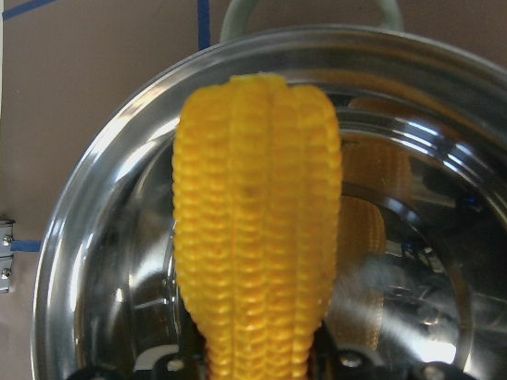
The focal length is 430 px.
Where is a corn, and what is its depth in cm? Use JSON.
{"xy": [257, 158], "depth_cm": 10.6}
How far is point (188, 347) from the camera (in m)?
0.124
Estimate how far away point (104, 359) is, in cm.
21.8
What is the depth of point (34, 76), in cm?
41.3
